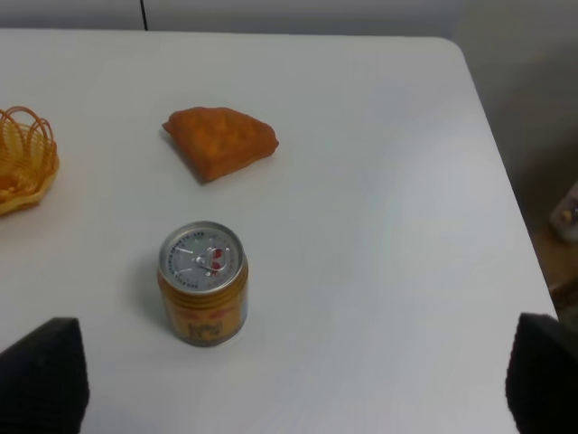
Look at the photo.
<question>Tell me if the can @ (203, 283) is farther away than pixel (65, 196).
(A) Yes
(B) No</question>
<answer>(B)</answer>
<question>Pixel (342, 341) — depth?
(A) 19.4 cm
(B) 44.6 cm
(C) 12.8 cm
(D) 29.4 cm</question>
<answer>(B)</answer>
<question>Which one's nearer, pixel (128, 202) or pixel (153, 397)?
(A) pixel (153, 397)
(B) pixel (128, 202)</question>
<answer>(A)</answer>
<question>What distance is pixel (334, 44) from the camera at?
(A) 13.9 cm
(B) 23.7 cm
(C) 40.6 cm
(D) 69.5 cm</question>
<answer>(D)</answer>
<question>camera to pixel (109, 384) distance pls
(A) 178.8 cm
(B) 66.8 cm
(C) 40.9 cm
(D) 109.3 cm</question>
<answer>(C)</answer>
<question>How far back from the lens is pixel (432, 69)?
(A) 34.7 cm
(B) 68.0 cm
(C) 261.3 cm
(D) 133.3 cm</question>
<answer>(B)</answer>
<question>What's the straight distance from pixel (153, 397) over to the can @ (203, 283)?
(A) 10.3 cm
(B) 28.7 cm
(C) 17.2 cm</question>
<answer>(A)</answer>
